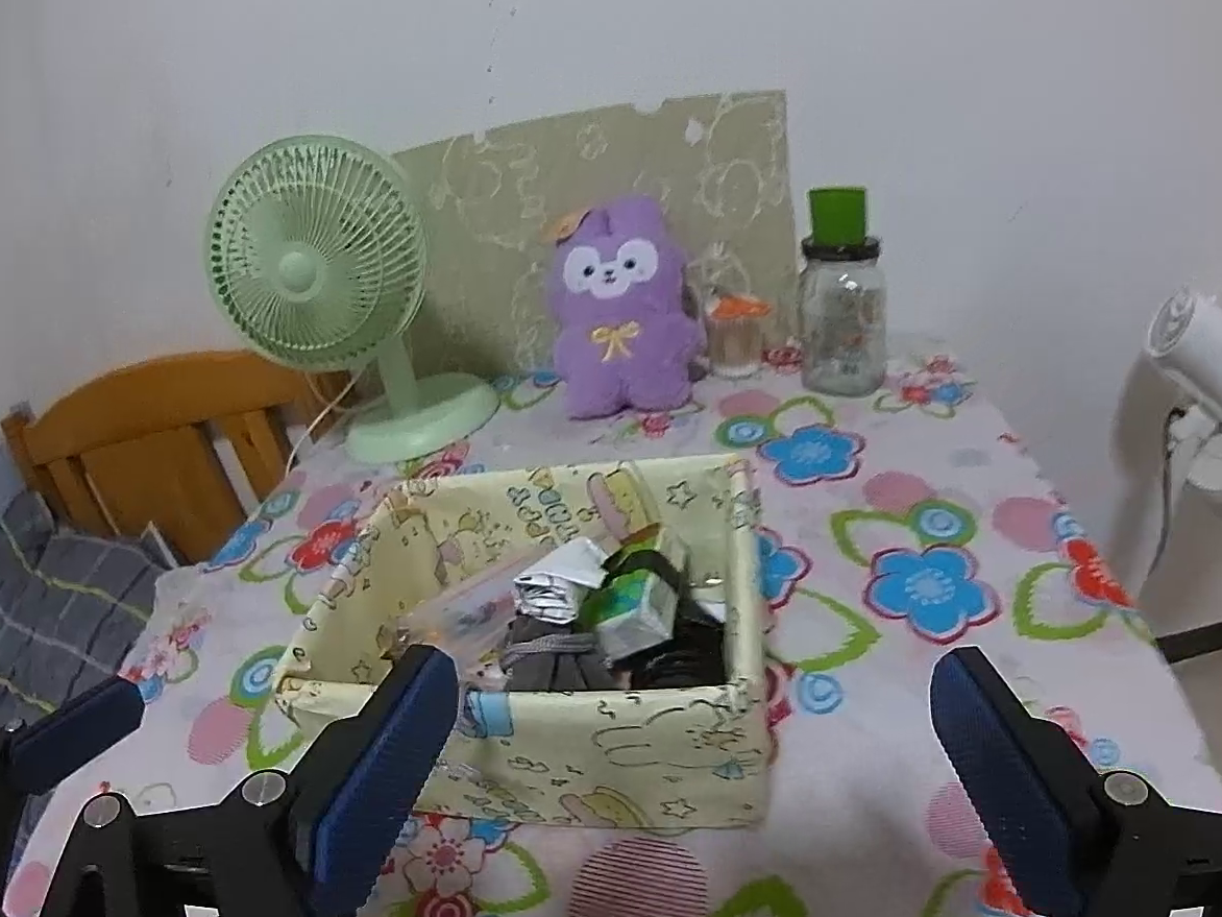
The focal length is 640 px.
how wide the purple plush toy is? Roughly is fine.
12 cm
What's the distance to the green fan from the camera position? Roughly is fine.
42 cm
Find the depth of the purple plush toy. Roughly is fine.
57 cm
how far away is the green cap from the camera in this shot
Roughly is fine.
50 cm
